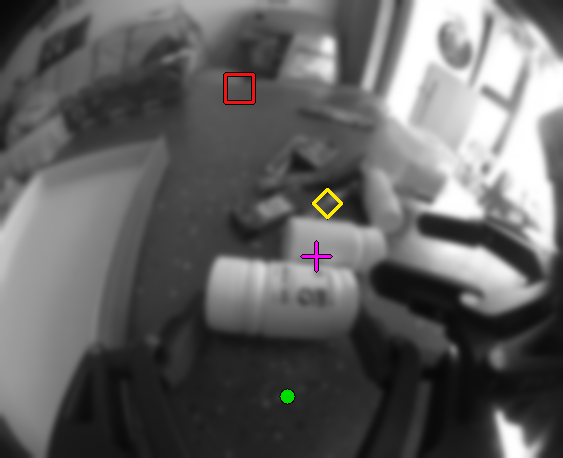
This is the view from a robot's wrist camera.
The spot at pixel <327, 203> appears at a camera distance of 0.17 metres.
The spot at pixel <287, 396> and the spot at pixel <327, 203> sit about 0.14 metres from each other.
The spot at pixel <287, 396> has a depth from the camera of 0.09 metres.
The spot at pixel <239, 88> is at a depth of 0.43 metres.
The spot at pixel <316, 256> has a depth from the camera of 0.12 metres.
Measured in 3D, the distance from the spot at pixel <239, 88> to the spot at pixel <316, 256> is 0.50 metres.
